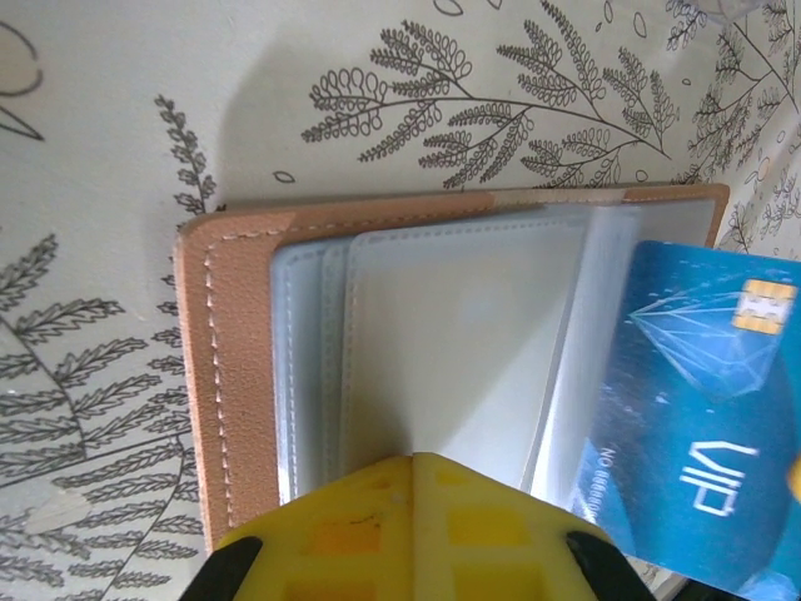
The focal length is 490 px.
How far should you strafe to line up with the blue credit card at column 701, row 413 (cm)?

6.8 centimetres to the right, roughly.

Approach-axis distance from fingertips to the blue credit card at column 701, row 413, please. (in cm)

2.2 centimetres ahead.

